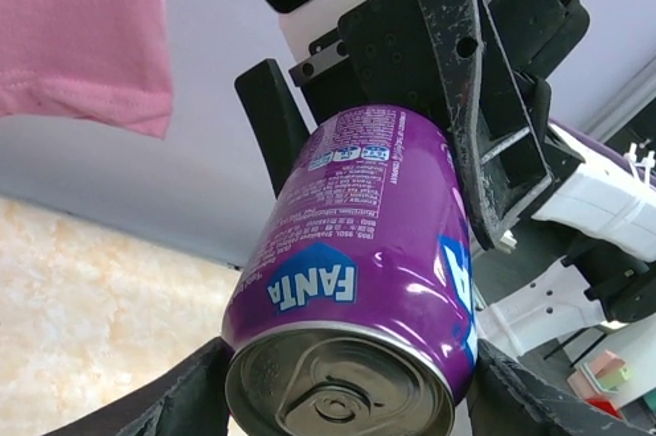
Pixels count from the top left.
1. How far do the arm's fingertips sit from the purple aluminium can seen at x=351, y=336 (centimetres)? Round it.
4 centimetres.
